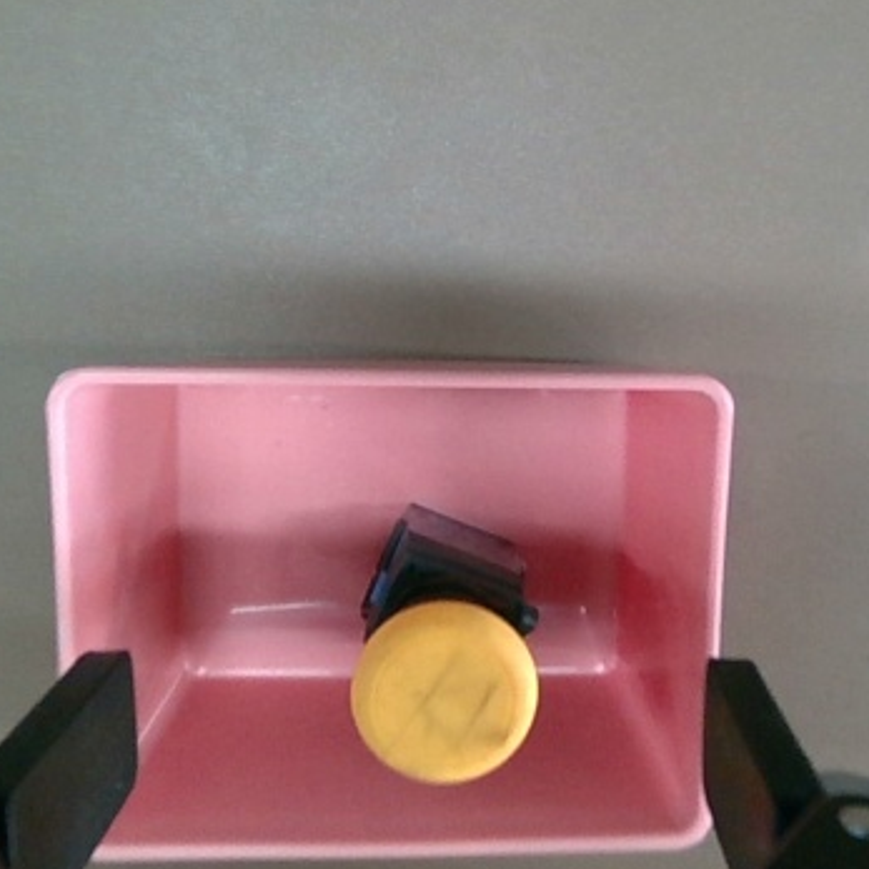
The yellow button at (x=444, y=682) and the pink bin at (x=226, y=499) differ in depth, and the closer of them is the yellow button.
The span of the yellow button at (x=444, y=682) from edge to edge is 0.039 m.
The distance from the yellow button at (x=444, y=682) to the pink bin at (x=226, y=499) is 0.103 m.
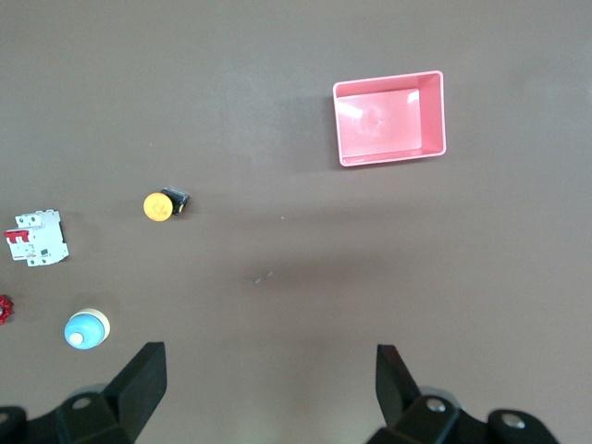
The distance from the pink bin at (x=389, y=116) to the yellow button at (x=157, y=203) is 0.359 m.
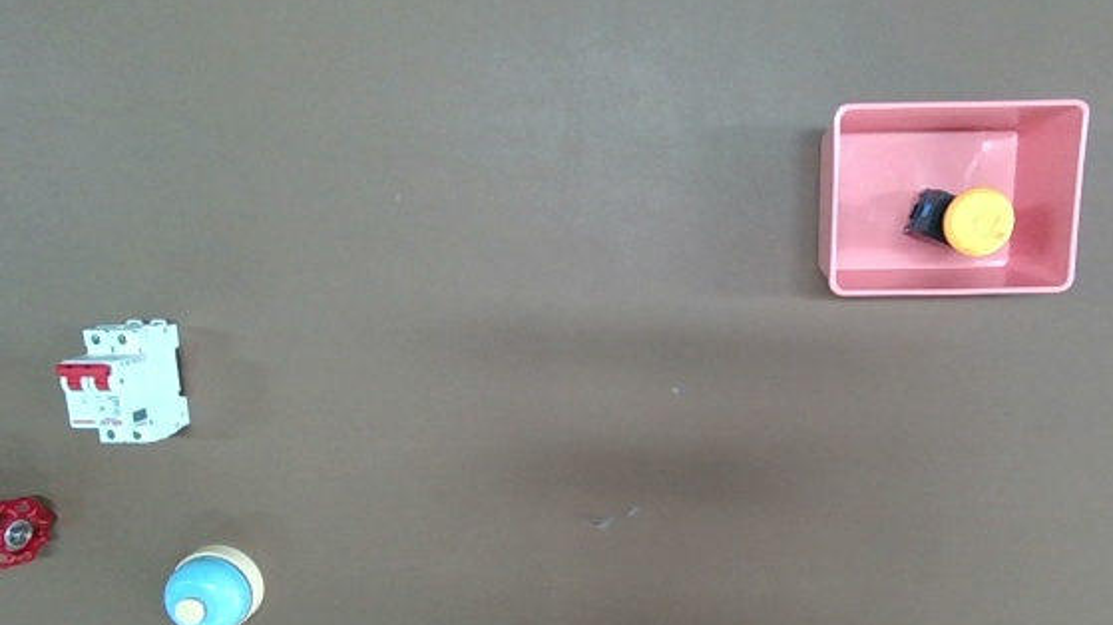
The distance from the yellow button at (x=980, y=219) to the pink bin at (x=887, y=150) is 0.099 m.
